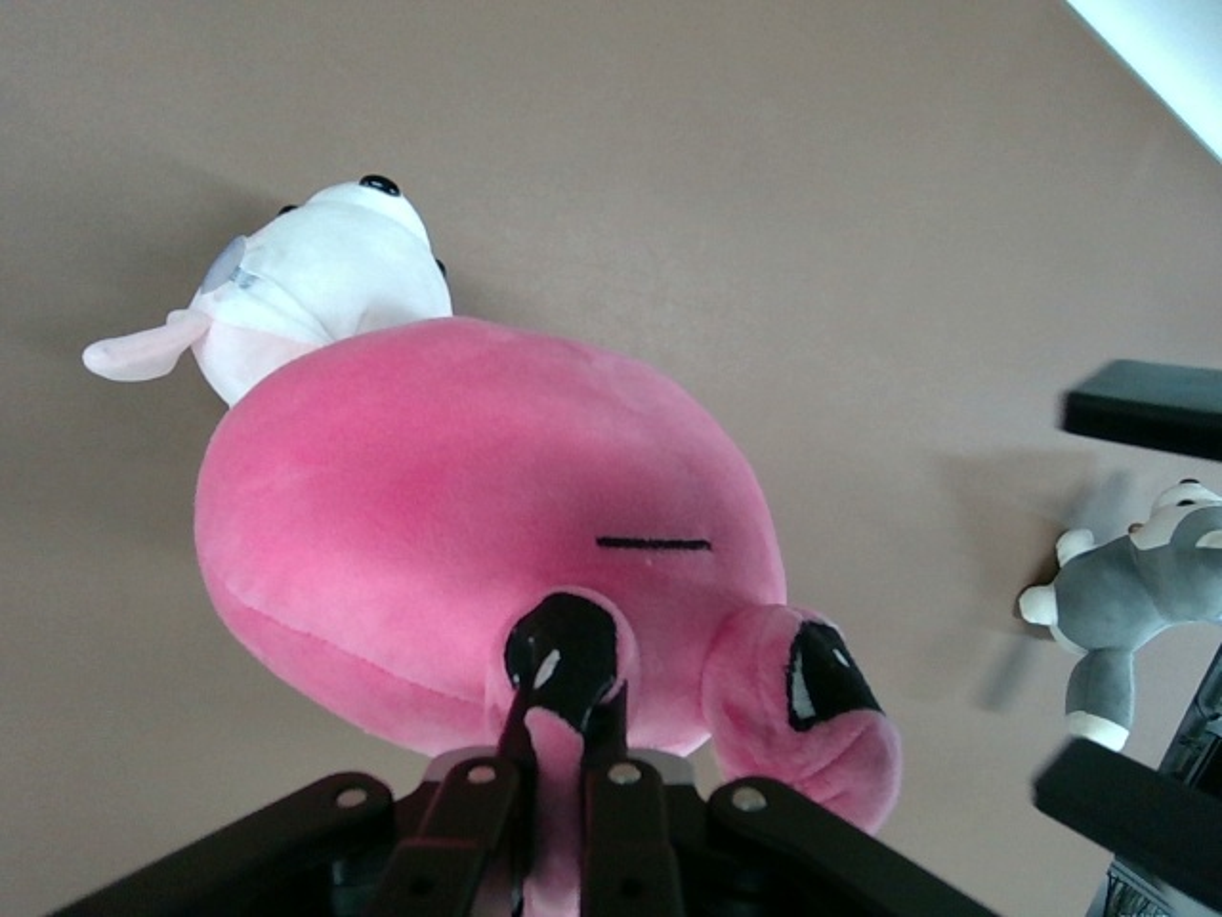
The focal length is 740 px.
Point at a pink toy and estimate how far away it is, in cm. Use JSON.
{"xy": [426, 478], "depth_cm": 19.1}
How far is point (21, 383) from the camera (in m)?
0.376
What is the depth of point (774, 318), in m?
0.551
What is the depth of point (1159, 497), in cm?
73.9
